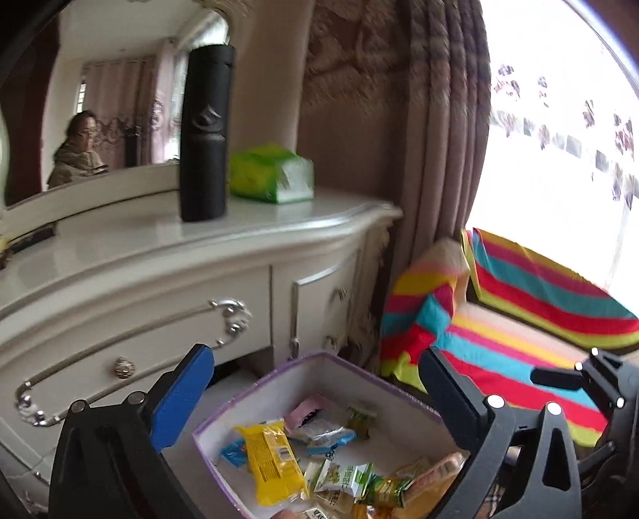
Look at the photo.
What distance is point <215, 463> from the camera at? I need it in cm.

25 cm or so.

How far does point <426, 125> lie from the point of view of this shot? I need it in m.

It's roughly 0.44 m from the lens.

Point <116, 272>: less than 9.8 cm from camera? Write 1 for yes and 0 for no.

0

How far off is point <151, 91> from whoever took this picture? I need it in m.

Point <151, 91> sits about 0.69 m away.

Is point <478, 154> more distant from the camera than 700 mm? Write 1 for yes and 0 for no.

0

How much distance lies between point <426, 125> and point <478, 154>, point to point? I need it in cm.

Best guess: 14 cm.

